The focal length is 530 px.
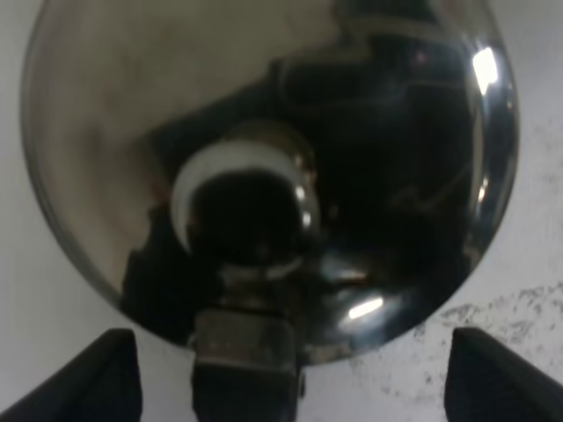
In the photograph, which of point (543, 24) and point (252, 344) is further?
point (543, 24)

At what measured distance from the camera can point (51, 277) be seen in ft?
0.693

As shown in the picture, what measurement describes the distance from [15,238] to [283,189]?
0.555ft

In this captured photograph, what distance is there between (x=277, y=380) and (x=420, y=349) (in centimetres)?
12.9

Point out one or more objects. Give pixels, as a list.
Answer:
- teapot [263, 132]

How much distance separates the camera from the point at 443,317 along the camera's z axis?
20.0cm

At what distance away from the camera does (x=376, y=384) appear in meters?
0.213

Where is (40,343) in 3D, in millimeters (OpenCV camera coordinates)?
(-99, 56, 223)

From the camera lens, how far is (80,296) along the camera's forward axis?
0.213m

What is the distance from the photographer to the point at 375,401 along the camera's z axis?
0.709 ft

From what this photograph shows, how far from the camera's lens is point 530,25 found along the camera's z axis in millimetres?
161

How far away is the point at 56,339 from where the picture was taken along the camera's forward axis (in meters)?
0.222

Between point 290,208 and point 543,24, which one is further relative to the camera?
point 543,24

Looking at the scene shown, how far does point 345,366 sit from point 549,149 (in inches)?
4.25

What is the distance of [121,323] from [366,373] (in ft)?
0.324

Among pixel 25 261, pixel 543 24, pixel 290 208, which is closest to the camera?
pixel 290 208

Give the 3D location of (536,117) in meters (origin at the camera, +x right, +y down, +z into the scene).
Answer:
(0.081, -0.028, 0.170)

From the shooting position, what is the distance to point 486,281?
0.193 m
